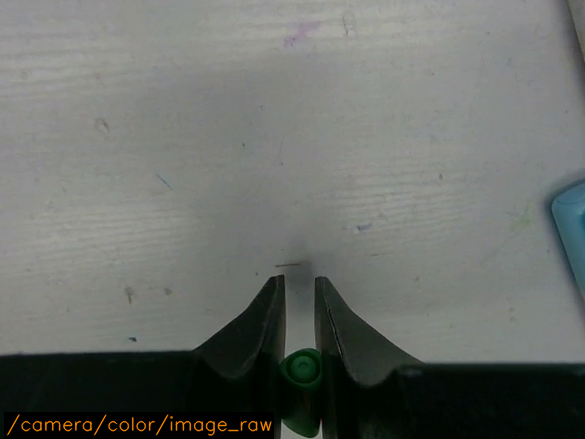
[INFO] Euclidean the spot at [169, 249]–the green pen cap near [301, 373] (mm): 73
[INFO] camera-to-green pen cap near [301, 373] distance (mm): 107
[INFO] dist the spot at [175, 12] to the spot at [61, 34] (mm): 37
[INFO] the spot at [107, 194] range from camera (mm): 147
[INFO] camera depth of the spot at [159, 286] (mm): 158
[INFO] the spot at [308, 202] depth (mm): 150
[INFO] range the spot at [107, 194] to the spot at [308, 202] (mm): 72
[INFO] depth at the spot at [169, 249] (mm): 154
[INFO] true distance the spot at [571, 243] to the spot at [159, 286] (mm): 158
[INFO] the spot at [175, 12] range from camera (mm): 129
